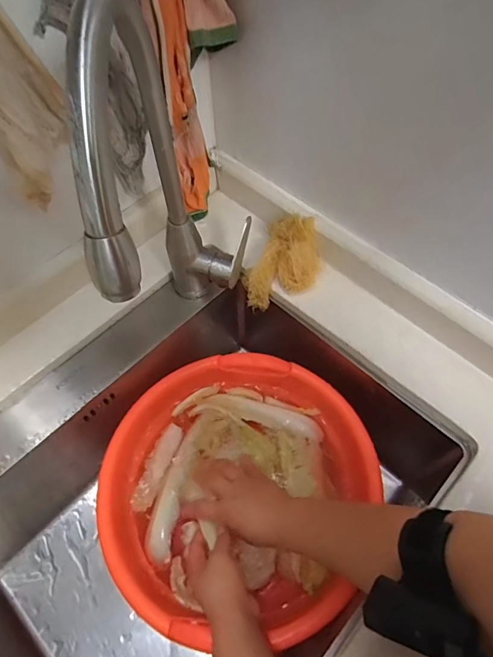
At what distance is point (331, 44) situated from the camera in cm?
49.2

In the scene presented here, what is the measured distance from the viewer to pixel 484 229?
1.400 ft

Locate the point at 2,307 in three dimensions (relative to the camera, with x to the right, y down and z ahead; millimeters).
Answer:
(-286, -24, 505)

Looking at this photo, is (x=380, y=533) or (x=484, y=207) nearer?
(x=380, y=533)

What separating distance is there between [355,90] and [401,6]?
0.309ft

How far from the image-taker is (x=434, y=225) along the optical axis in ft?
1.581

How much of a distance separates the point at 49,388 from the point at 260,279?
29.0 cm

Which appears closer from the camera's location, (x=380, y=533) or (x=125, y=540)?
(x=380, y=533)

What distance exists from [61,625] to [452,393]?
0.567 meters

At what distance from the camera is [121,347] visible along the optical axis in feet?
2.742

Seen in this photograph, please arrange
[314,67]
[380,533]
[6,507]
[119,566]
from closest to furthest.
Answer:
[380,533]
[119,566]
[314,67]
[6,507]

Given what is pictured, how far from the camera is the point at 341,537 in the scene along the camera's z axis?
15.21 inches

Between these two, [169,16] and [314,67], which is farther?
[314,67]

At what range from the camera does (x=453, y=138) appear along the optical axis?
420 mm

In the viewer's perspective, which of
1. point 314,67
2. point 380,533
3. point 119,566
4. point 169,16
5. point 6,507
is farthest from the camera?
point 6,507

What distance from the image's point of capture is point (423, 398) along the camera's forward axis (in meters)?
0.490

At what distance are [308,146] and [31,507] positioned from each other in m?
0.628

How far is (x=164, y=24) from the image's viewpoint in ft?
1.375

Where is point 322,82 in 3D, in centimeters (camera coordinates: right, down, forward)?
(9.2, -29.7, 52.2)

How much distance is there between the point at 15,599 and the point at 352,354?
0.543 metres

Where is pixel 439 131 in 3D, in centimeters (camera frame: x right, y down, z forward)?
(19.3, -19.8, 43.3)

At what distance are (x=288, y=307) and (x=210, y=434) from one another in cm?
20.7

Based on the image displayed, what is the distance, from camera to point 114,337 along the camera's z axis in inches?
32.28
